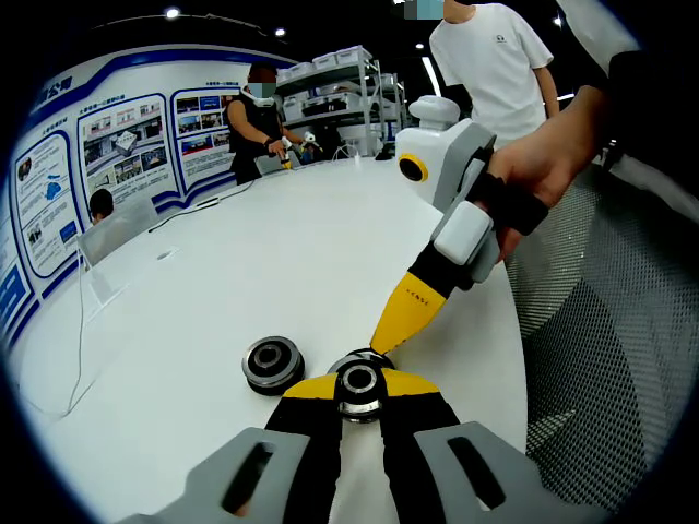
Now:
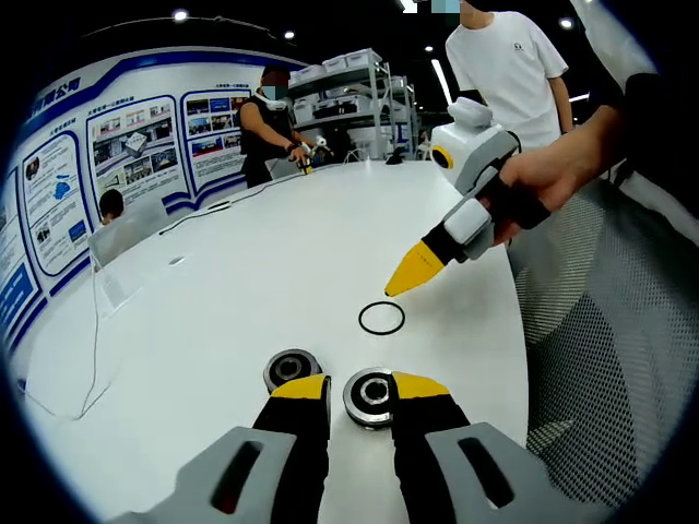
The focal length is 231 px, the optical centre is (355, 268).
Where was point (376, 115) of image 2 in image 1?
[365, 112]
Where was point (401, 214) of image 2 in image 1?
[389, 206]
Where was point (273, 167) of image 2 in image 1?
[262, 164]
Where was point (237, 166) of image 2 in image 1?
[226, 164]
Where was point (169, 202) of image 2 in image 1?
[159, 201]
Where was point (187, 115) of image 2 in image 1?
[177, 113]
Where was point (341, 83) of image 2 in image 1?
[331, 80]
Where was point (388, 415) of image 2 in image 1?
[373, 405]
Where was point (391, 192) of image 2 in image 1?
[379, 186]
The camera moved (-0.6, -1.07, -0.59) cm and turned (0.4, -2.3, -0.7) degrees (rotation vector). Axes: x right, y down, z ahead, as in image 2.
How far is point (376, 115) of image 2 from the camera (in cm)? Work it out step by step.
Match in image 1: (365, 112)
Lens distortion: too large to triangulate
Depth by eye ~ 194.1 cm
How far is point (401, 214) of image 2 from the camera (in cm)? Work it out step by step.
Match in image 1: (389, 206)
Lens distortion: small
With the camera's turn undone = (389, 206) rotated by (-0.4, 2.3, 0.7) degrees = (399, 208)
Disparity in y = 208 - 214 = -6 px, too small to triangulate
Depth by eye ~ 46.1 cm
